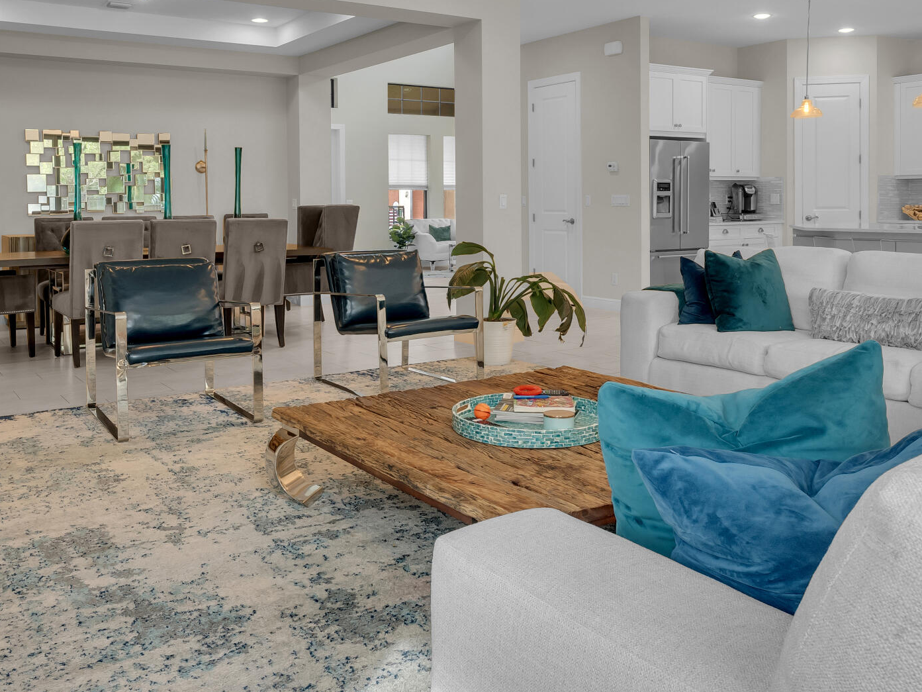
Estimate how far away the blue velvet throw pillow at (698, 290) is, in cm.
466.8
